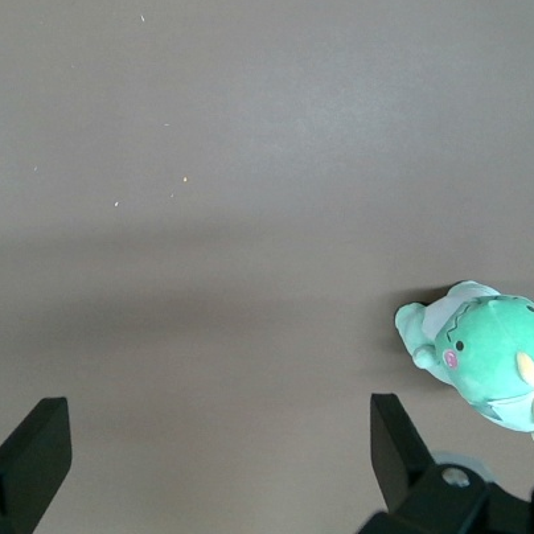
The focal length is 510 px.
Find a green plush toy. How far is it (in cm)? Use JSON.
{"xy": [484, 341], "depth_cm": 41.6}
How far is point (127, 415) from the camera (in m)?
0.601
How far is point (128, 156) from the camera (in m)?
0.564
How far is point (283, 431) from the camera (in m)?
0.601
